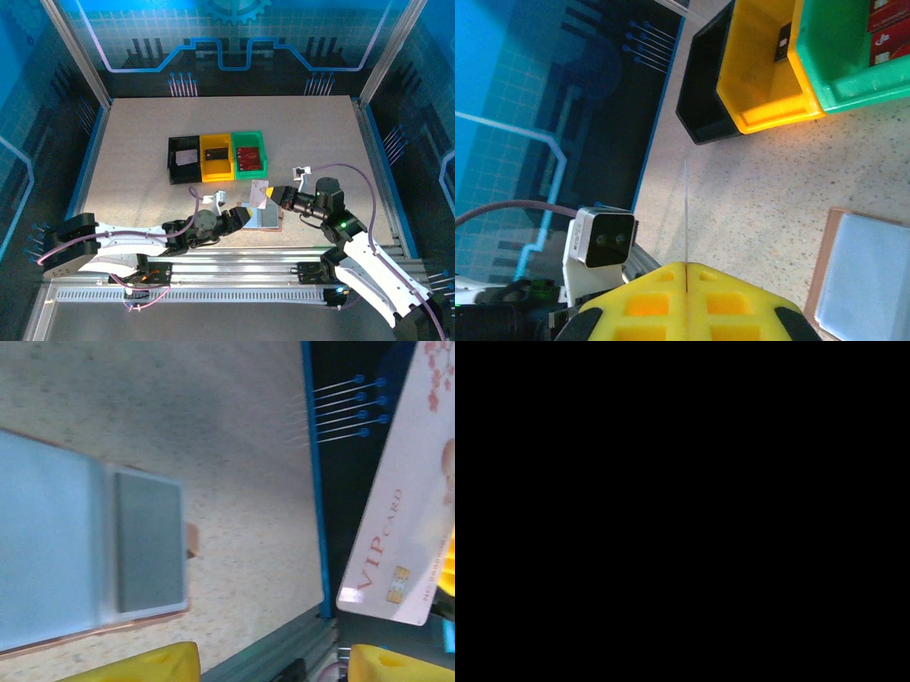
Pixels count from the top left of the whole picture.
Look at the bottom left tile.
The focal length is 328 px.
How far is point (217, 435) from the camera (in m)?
0.326
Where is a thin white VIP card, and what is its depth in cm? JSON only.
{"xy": [415, 500], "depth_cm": 9.7}
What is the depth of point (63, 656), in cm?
17.1
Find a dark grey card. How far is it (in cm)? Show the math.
Pixel: (150, 542)
Endpoints: (148, 477), (153, 607)
Size in pixels = sqrt((153 - 148)**2 + (607 - 477)**2) = 130 px
True size ~ 8.6 cm
Depth = focal length * true size / size in pixels = 328 * 8.6 / 130 = 21.7 cm
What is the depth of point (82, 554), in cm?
17.4
